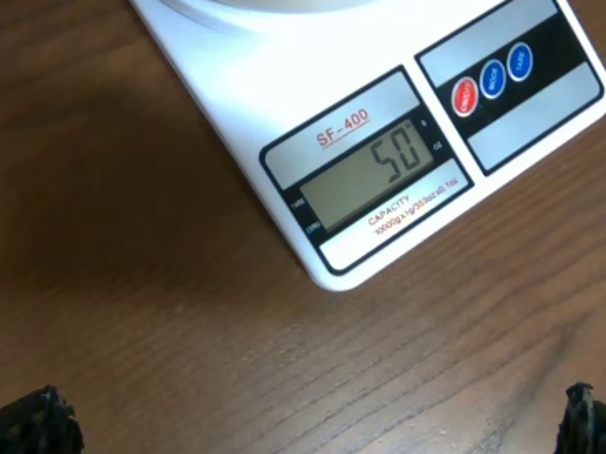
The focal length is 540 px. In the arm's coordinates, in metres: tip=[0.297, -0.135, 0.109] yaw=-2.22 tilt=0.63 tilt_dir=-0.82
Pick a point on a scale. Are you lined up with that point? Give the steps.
Scale: pixel (389, 103)
Going straight down, the gripper lands at: (282, 374)
Gap right in the picture ≈ 0.038 m
Gap up in the picture ≈ 0.103 m
Picture right, in the arm's axes = (cos(yaw), sin(yaw)) = (cos(-2.22), sin(-2.22)) = (-0.605, -0.797)
Picture up, in the arm's axes = (-sin(yaw), cos(yaw)) = (0.797, -0.605)
Move = gap right × picture right + gap up × picture up = 0.038 × (-0.605, -0.797) + 0.103 × (0.797, -0.605) = (0.059, -0.093) m
New position = tip + move = (0.297, -0.135) + (0.059, -0.093) = (0.356, -0.228) m
Length of the move = √(0.059² + (-0.093)²) = 0.110 m
Lined up (within 0.02 m)? 0.110 ≥ 0.02, so no
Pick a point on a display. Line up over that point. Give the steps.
Display: pixel (377, 168)
Going straight down, the gripper lands at: (282, 374)
Gap right in the picture ≈ 0.034 m
Gap up in the picture ≈ 0.077 m
Picture right, in the arm's axes = (cos(yaw), sin(yaw)) = (cos(-2.22), sin(-2.22)) = (-0.605, -0.797)
Picture up, in the arm's axes = (-sin(yaw), cos(yaw)) = (0.797, -0.605)
Move = gap right × picture right + gap up × picture up = 0.034 × (-0.605, -0.797) + 0.077 × (0.797, -0.605) = (0.041, -0.074) m
New position = tip + move = (0.297, -0.135) + (0.041, -0.074) = (0.338, -0.209) m
Length of the move = √(0.041² + (-0.074)²) = 0.085 m
Already lined up (within 0.02 m)? 0.085 ≥ 0.02, so no
